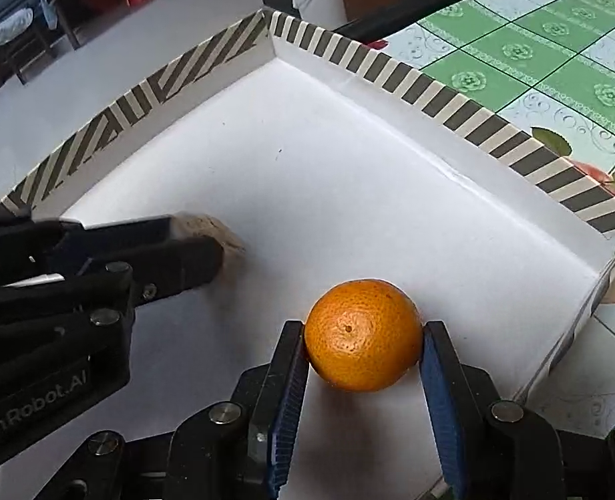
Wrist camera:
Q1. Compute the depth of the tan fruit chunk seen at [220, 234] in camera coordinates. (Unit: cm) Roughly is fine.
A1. 16 centimetres.

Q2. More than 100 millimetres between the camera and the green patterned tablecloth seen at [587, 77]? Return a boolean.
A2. True

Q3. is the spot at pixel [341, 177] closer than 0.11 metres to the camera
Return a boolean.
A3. False

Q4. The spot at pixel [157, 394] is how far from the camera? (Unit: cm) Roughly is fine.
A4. 15 centimetres.

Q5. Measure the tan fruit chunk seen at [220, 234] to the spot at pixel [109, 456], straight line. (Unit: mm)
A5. 105 millimetres.

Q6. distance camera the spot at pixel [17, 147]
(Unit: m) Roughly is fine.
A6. 2.10 metres.

